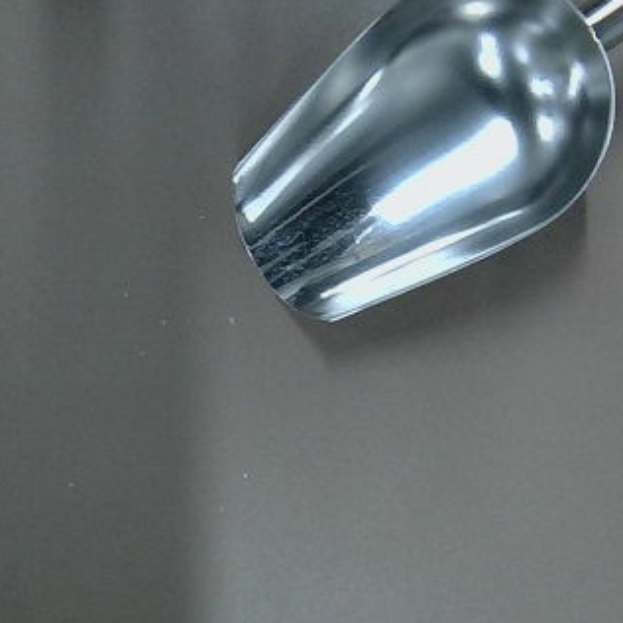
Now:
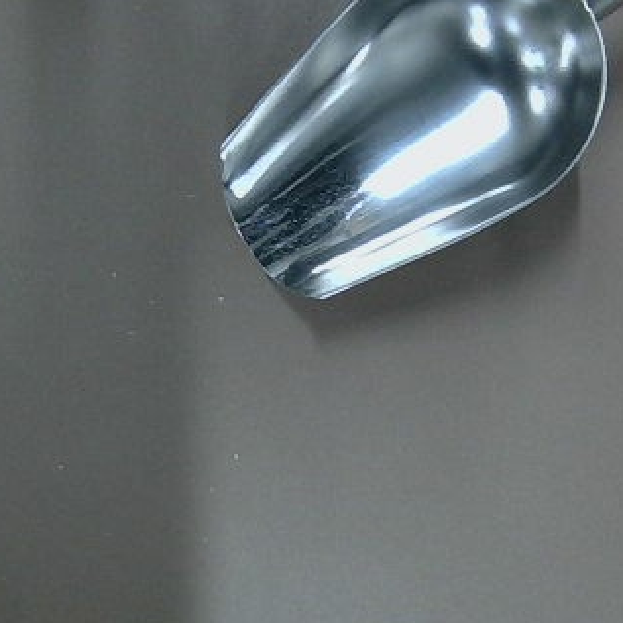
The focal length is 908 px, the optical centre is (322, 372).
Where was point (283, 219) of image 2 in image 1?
[295, 241]
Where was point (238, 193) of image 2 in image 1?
[250, 216]
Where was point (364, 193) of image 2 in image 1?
[374, 217]
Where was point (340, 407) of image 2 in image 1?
[349, 428]
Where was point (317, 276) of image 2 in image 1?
[327, 299]
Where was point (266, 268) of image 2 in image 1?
[276, 290]
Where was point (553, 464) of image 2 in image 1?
[558, 486]
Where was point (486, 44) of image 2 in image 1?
[496, 72]
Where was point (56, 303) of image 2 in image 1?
[68, 323]
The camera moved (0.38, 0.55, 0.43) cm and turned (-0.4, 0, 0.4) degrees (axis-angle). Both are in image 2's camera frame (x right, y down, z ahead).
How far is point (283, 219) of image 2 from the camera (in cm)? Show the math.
Match in image 1: (295, 241)
Lens distortion: small
With the camera's turn undone = (295, 241) rotated by (0.4, 0, -0.4) degrees = (294, 235)
Disparity in y = 235 - 219 = 16 px
Pixels from centre = 235 - 372 = -137 px
Depth = (focal length * move down - pixels from centre * move ahead) / disparity = (908 * 0.55 - (-137) * 0.43) / 16 = (499.4 - (-58.91)) / 16 = 558.31 / 16 = 34.9 cm
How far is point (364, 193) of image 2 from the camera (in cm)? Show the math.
Match in image 1: (374, 217)
Lens distortion: small
With the camera's turn undone = (374, 217) rotated by (0.4, 0, -0.4) degrees = (373, 210)
Disparity in y = 210 - 193 = 17 px
Pixels from centre = 210 - 372 = -162 px
Depth = (focal length * move down - pixels from centre * move ahead) / disparity = (908 * 0.55 - (-162) * 0.43) / 17 = (499.4 - (-69.66)) / 17 = 569.06 / 17 = 33.5 cm
